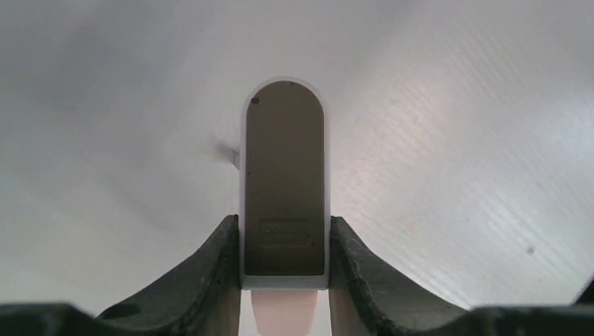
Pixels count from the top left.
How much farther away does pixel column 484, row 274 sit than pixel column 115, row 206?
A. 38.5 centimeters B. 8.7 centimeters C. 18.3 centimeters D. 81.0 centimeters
B
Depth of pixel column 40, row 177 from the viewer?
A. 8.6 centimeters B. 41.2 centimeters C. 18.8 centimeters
C
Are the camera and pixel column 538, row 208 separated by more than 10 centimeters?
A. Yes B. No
A
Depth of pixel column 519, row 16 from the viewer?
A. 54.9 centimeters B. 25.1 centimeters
B
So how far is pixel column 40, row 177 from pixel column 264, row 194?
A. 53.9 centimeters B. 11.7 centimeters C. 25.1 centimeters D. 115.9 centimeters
B
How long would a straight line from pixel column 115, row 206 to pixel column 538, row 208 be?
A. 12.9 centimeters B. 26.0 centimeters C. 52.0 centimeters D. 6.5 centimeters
B
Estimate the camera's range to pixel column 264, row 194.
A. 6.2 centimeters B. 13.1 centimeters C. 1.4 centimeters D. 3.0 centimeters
B
